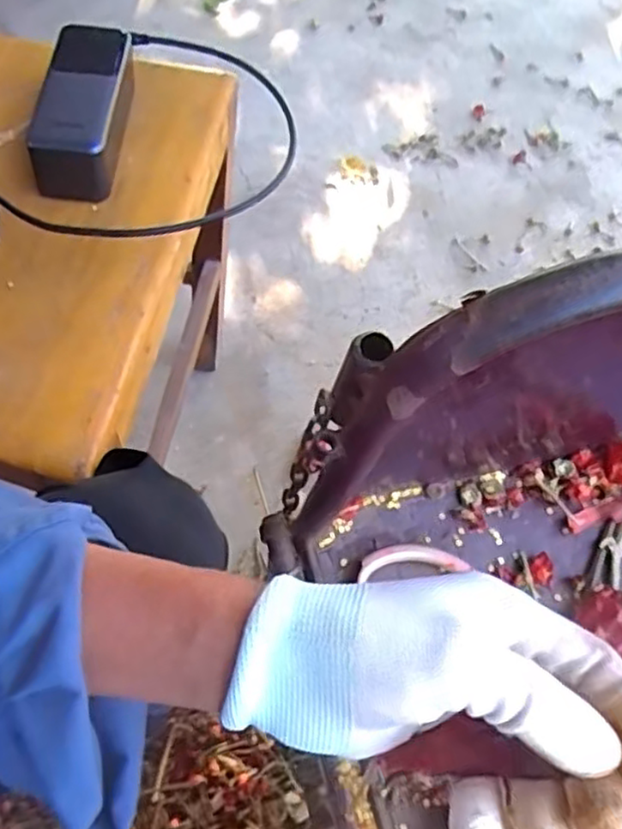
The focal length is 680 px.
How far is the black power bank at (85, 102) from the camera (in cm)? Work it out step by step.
Edge pixels: (96, 25), (58, 199)
Actual size ≈ 13.4 cm
Apparent size = sqrt((96 - 58)^2 + (199 - 25)^2) = 178 px
Distance = focal length * actual size / apparent size = 680 * 13.4 / 178 = 51.2 cm
